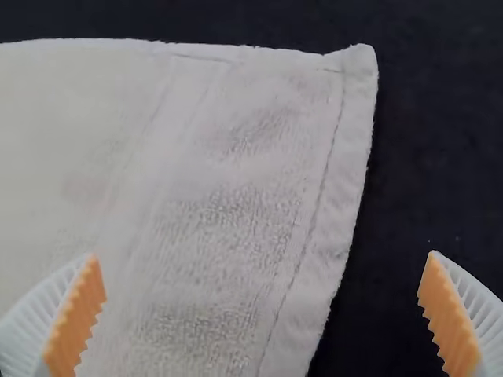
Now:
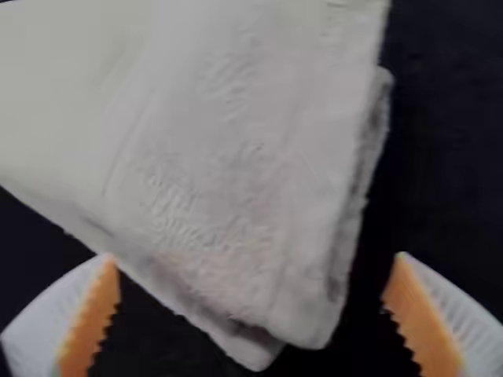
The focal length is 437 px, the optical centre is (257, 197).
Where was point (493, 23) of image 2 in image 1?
out of view
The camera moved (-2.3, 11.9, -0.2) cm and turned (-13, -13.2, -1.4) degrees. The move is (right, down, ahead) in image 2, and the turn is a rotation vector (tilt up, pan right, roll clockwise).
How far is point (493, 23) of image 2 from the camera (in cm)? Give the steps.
Match in image 1: out of view, so can't triangulate
Depth ≈ 11.5 cm
